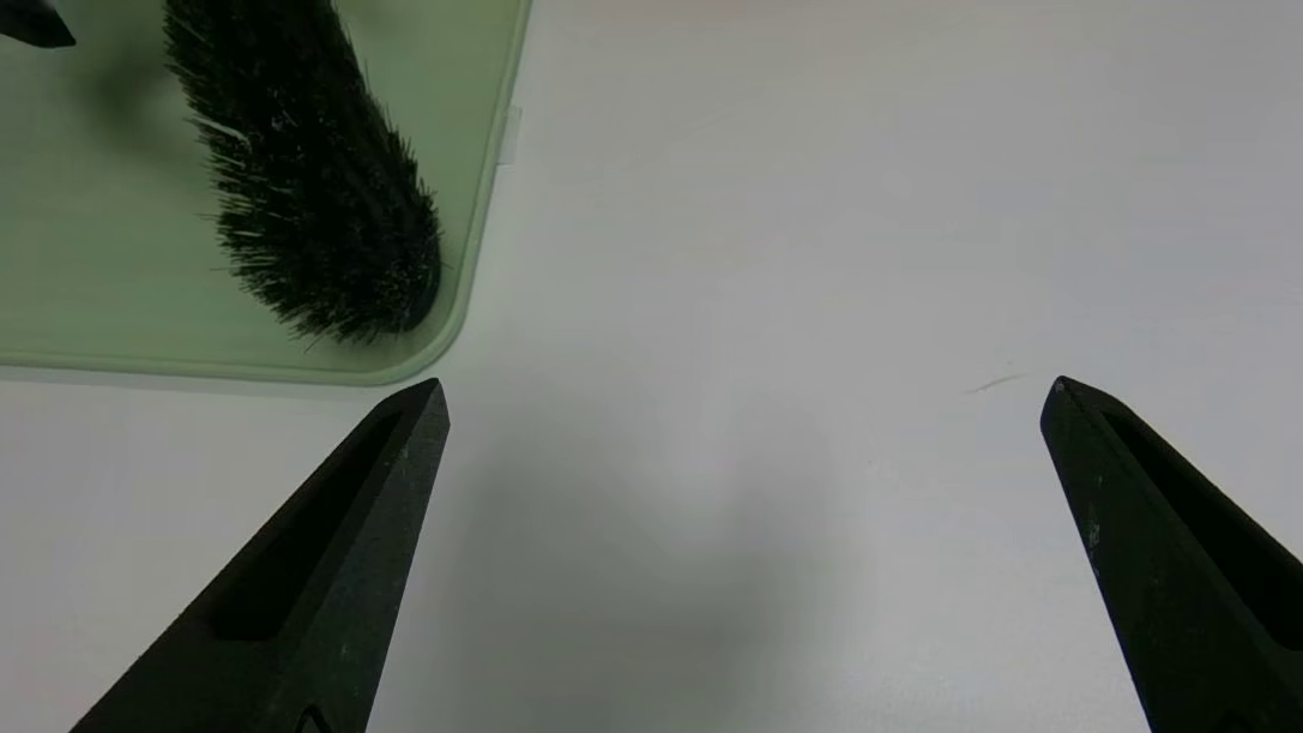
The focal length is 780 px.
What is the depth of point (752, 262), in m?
0.308
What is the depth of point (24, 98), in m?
0.349
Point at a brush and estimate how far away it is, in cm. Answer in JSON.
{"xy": [325, 223], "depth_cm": 24.1}
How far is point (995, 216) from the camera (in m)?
0.311
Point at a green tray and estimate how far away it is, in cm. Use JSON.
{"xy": [64, 262], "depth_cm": 31.7}
